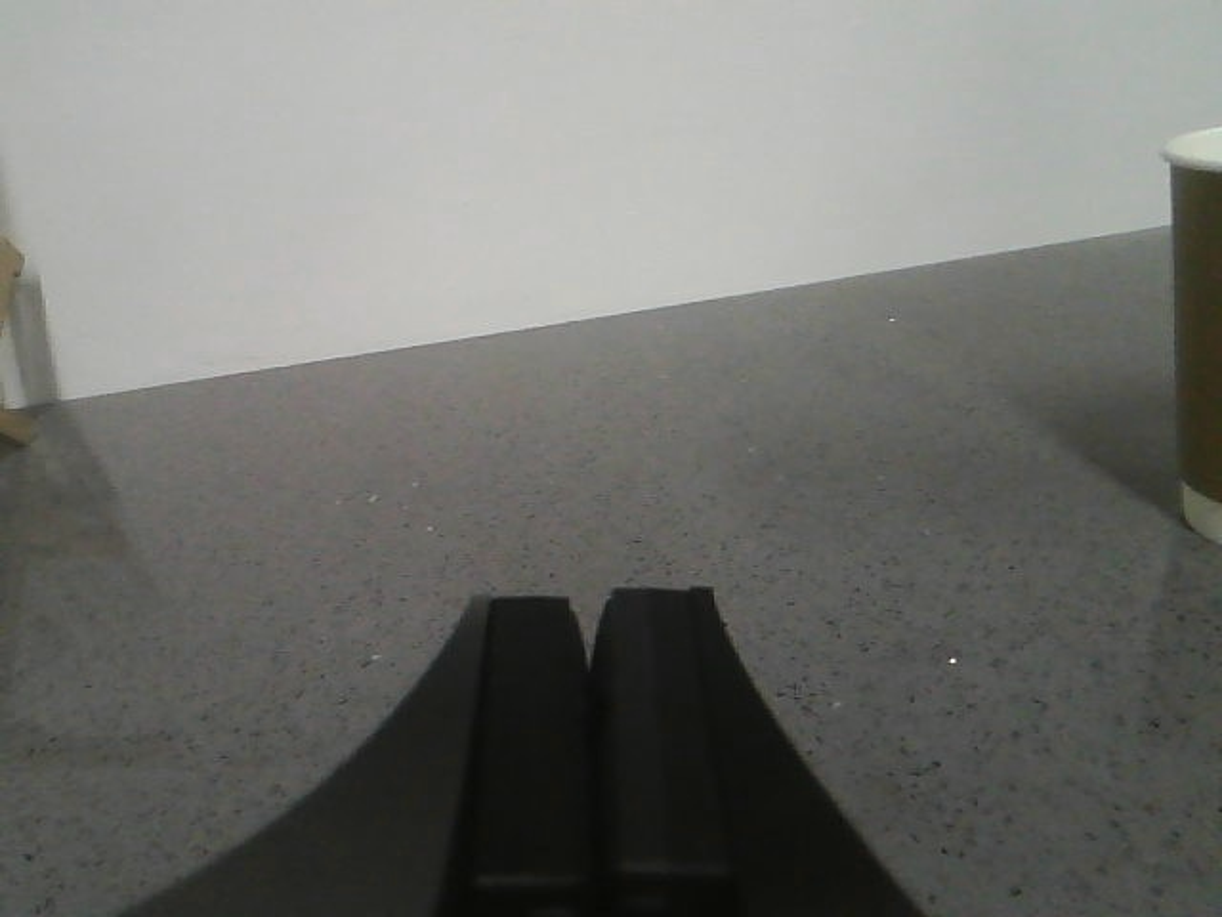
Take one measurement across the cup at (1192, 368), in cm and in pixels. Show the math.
Real size ≈ 13.5 cm
Endpoints: (1192, 132), (1192, 526)
Apparent size = 526 - 132 = 394 px
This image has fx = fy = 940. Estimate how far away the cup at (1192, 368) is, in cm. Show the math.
Distance from the camera = focal length × real size / apparent size = 940 × 13.5 / 394 = 32.2 cm
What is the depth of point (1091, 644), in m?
0.283
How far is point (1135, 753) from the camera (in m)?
0.241
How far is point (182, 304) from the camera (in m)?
0.680
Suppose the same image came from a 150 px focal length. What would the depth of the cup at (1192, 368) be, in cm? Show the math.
Distance from the camera = focal length × real size / apparent size = 150 × 13.5 / 394 = 5.1 cm
